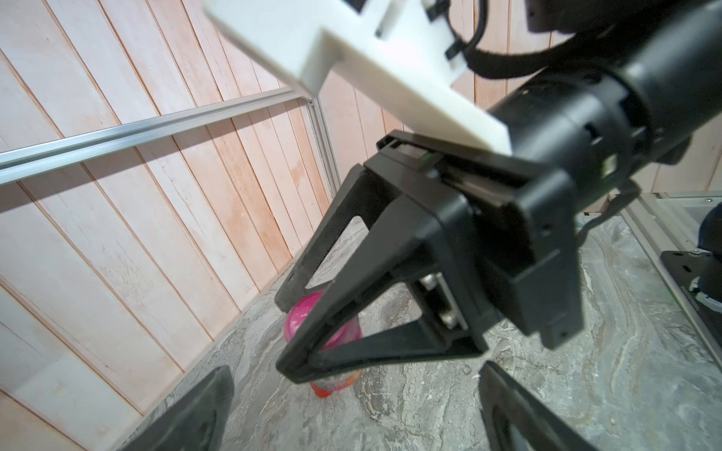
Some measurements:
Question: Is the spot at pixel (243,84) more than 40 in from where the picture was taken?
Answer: no

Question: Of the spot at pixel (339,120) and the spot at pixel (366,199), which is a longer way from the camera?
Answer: the spot at pixel (339,120)

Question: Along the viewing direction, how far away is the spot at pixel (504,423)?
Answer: 3.2 in

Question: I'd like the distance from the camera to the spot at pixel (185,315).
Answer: 18.9 in

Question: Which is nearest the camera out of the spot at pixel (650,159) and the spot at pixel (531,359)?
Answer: the spot at pixel (650,159)

